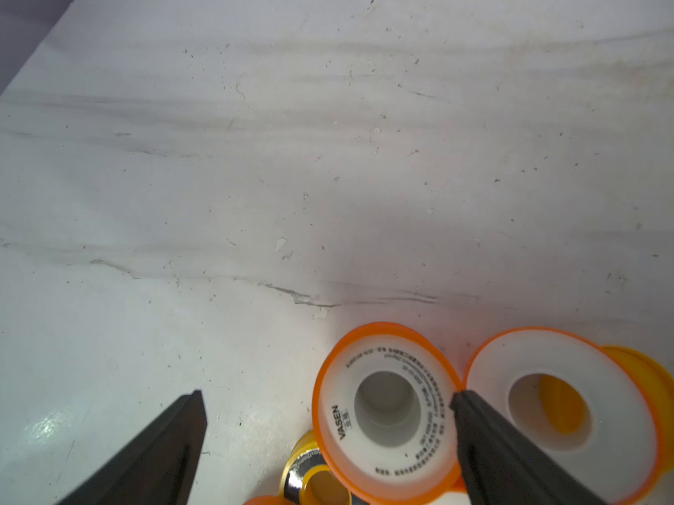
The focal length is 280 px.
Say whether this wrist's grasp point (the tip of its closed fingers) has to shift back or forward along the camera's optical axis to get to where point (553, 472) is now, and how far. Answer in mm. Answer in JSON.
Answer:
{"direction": "back", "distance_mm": 31}

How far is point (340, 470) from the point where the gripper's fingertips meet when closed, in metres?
0.060

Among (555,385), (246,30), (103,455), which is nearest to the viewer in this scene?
(555,385)

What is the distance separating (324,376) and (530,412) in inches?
4.85

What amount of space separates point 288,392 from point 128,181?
0.691 feet

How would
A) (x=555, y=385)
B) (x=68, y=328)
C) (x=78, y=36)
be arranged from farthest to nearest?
(x=78, y=36)
(x=68, y=328)
(x=555, y=385)

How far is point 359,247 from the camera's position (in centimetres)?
19.9

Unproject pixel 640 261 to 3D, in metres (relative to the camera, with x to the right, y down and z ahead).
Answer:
(0.178, 0.005, 0.176)

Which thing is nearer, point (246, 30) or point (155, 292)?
point (155, 292)

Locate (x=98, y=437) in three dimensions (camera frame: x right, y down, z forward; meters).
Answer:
(-0.172, 0.124, 0.198)

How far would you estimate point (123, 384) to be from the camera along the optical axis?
7.98 inches

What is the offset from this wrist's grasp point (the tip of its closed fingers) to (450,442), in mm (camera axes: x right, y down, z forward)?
(55, 31, 36)

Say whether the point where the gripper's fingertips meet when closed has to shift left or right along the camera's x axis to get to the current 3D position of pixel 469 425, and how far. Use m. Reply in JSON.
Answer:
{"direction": "right", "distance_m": 0.045}

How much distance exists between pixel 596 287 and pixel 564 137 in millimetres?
92

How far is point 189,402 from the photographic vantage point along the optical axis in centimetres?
9.2

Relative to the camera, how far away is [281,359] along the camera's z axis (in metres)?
0.192

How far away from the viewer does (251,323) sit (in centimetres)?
19.9

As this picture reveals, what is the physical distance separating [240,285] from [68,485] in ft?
0.585

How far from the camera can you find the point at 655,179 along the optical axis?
182mm

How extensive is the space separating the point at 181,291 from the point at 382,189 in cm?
16.6

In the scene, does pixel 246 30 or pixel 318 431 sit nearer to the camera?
pixel 318 431

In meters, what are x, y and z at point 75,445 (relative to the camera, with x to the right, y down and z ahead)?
(-0.191, 0.131, 0.199)

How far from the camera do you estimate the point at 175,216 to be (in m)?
0.222

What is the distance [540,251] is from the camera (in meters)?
0.184

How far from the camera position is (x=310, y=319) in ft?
0.638

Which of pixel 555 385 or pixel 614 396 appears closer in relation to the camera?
pixel 614 396

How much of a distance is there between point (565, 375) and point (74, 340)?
0.322 m
